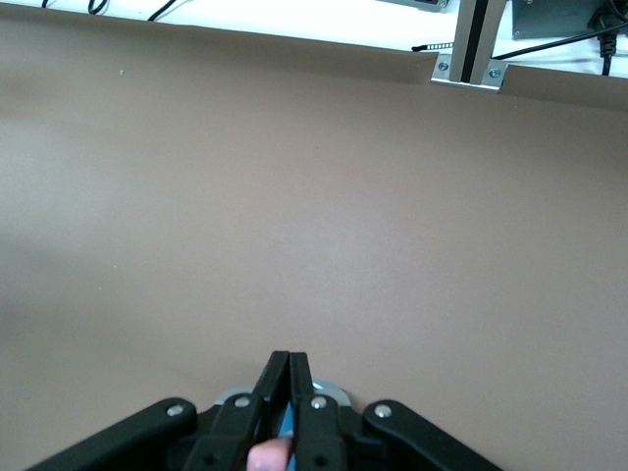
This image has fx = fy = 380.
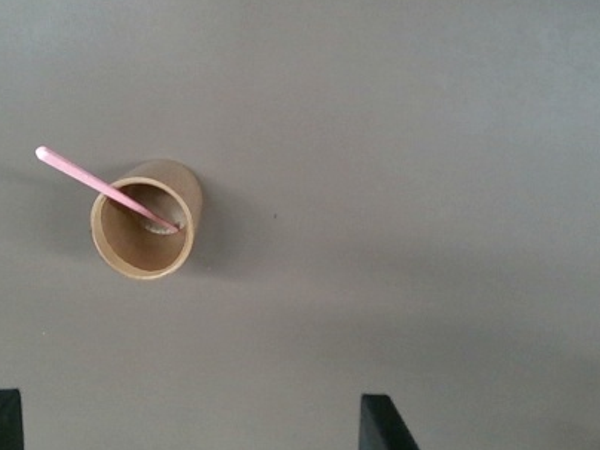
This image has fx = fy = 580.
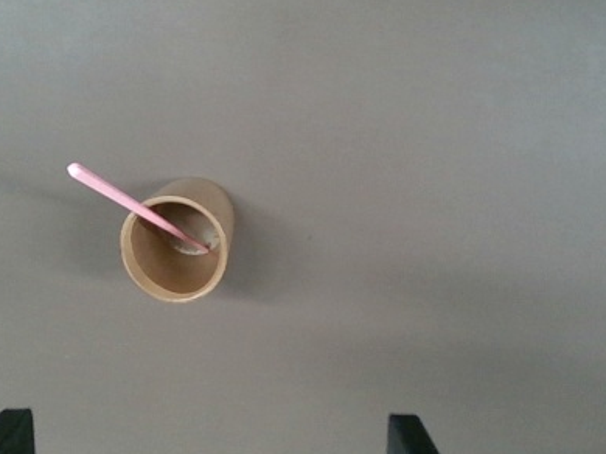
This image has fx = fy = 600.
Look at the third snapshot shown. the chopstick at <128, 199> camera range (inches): 15.9
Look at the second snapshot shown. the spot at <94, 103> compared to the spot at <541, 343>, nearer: spot at <94, 103>
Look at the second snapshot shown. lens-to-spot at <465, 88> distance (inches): 22.2
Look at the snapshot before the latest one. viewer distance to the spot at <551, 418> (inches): 25.9
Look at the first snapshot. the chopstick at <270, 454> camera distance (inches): 4.0
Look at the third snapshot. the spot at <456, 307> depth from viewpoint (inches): 23.7
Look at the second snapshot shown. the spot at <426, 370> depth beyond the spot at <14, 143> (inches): 4.0
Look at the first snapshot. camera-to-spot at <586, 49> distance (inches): 17.0
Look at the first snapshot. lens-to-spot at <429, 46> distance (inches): 18.7
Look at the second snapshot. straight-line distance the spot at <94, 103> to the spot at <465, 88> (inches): 14.0
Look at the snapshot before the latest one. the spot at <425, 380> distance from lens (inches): 24.9
